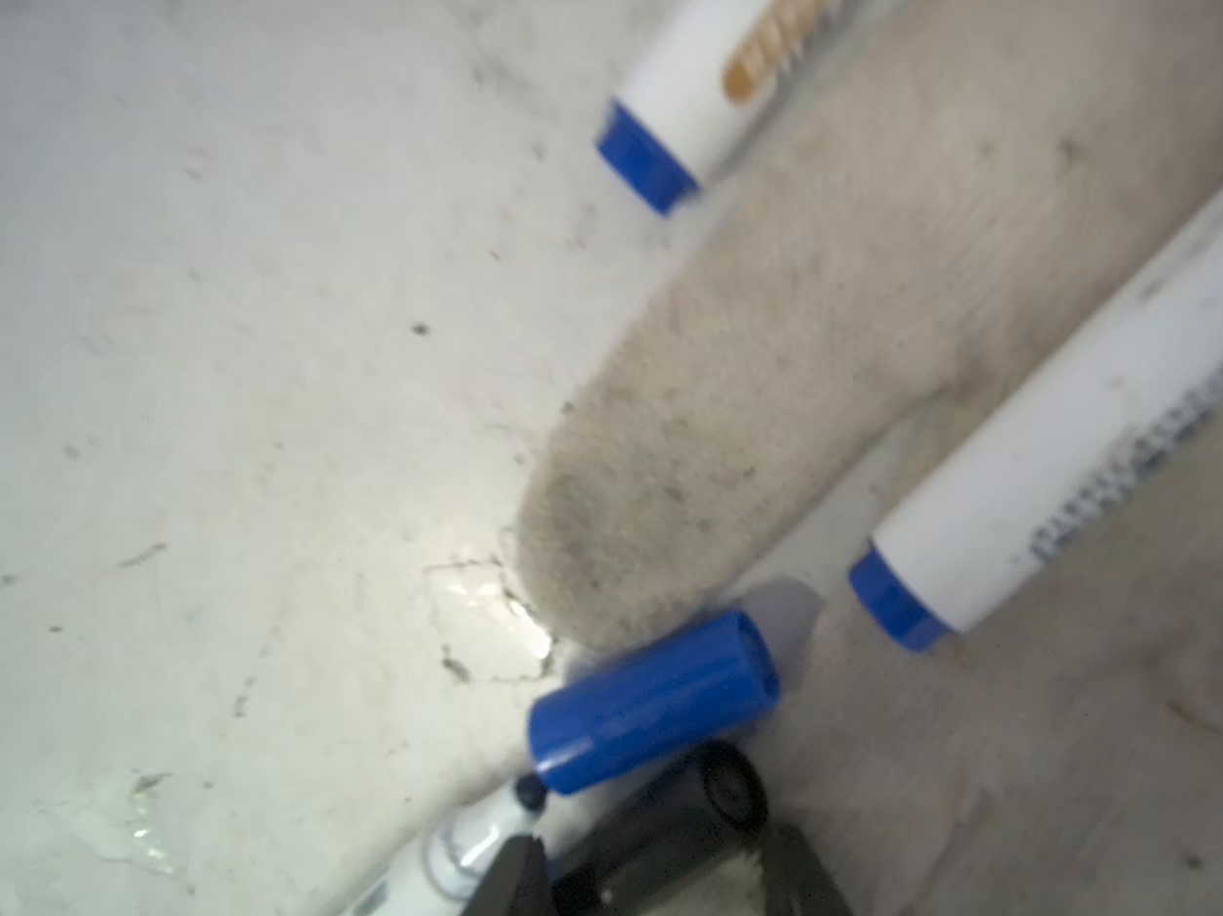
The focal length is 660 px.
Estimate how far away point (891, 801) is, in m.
0.09
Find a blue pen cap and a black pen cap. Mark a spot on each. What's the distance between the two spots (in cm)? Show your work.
Blue pen cap: at (653, 701), depth ≈ 8.8 cm
Black pen cap: at (658, 852), depth ≈ 8.7 cm
Gap in the image plane ≈ 1.8 cm
Depth gap = 8.8 - 8.7 = 0.1 cm
Distance = √(gap in the image plane² + depth gap²) = √(1.8² + 0.1²) = 1.8 cm
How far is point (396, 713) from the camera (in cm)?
11.4
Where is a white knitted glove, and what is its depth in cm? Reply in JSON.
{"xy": [785, 358], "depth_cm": 7.9}
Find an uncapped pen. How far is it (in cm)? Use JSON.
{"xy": [430, 877], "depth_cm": 10.2}
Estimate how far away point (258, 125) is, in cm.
10.0
